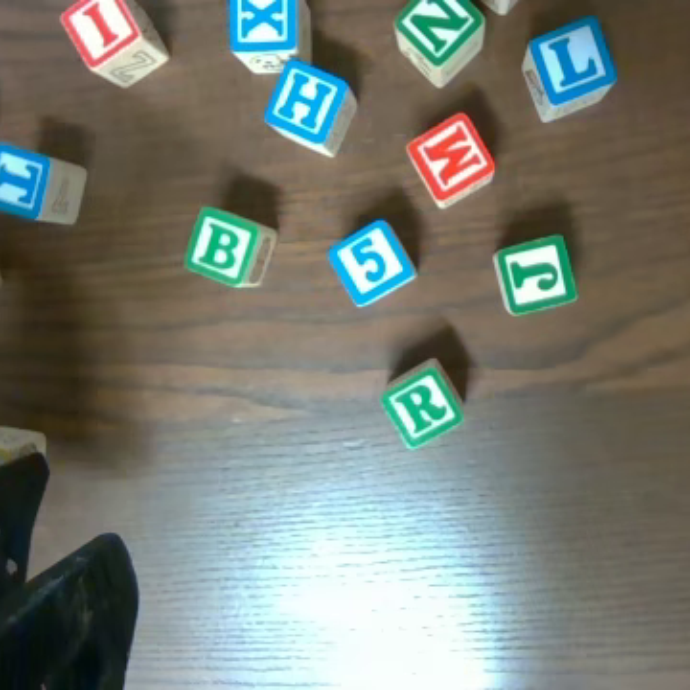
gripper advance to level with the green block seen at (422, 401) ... 178 mm
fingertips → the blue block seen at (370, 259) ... 201 mm
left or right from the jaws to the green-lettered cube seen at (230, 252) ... left
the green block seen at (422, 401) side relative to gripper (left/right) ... right
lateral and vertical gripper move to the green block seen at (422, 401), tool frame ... right by 11 mm, then down by 73 mm
